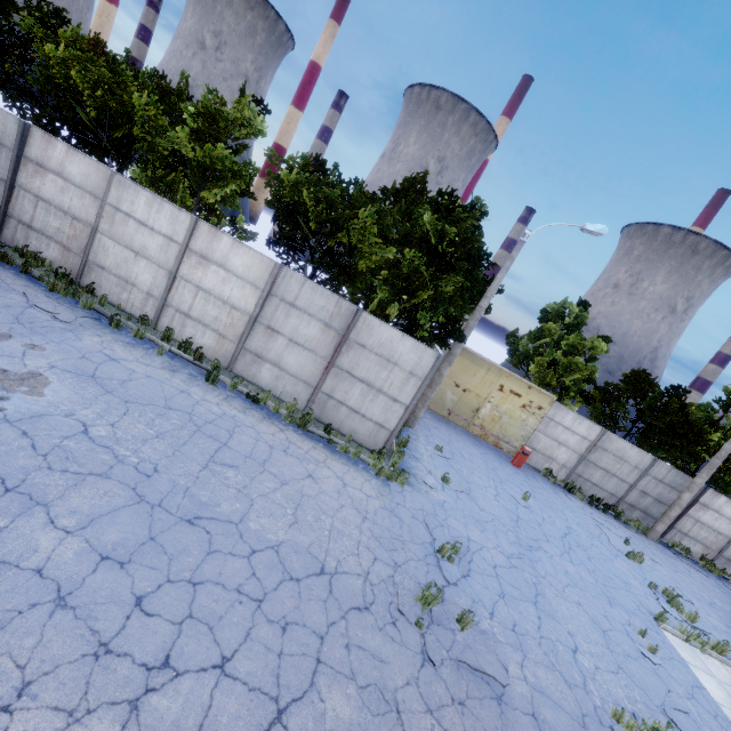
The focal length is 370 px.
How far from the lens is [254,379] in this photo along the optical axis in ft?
37.9

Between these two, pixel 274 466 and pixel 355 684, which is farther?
pixel 274 466

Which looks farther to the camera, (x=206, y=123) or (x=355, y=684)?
(x=206, y=123)

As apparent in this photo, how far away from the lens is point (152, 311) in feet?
37.6

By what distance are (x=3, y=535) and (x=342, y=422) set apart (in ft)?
26.1

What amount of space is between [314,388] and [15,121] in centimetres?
1165

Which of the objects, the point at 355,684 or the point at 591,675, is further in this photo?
the point at 591,675

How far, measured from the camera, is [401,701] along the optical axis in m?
4.99

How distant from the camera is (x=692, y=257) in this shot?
250 feet

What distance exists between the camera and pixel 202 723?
377 centimetres

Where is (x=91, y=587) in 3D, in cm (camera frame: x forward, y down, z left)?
(436, 265, 326)

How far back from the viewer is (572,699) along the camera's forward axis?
6.57m

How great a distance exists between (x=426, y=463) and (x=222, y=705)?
976 cm

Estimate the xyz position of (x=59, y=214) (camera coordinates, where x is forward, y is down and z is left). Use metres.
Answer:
(11.18, -4.63, 9.35)

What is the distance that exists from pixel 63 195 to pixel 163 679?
1311 cm

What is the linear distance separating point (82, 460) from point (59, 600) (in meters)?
2.38

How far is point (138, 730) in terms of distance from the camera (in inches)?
137

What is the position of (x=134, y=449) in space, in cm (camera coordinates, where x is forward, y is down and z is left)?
(664, 153, 420)

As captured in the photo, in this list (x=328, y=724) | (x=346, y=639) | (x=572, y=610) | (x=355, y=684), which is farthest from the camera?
(x=572, y=610)

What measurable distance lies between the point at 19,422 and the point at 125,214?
7.53 m

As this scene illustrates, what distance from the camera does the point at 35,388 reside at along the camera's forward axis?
22.2ft

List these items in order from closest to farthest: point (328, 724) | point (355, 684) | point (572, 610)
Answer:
point (328, 724)
point (355, 684)
point (572, 610)

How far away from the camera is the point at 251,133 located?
12.2 m
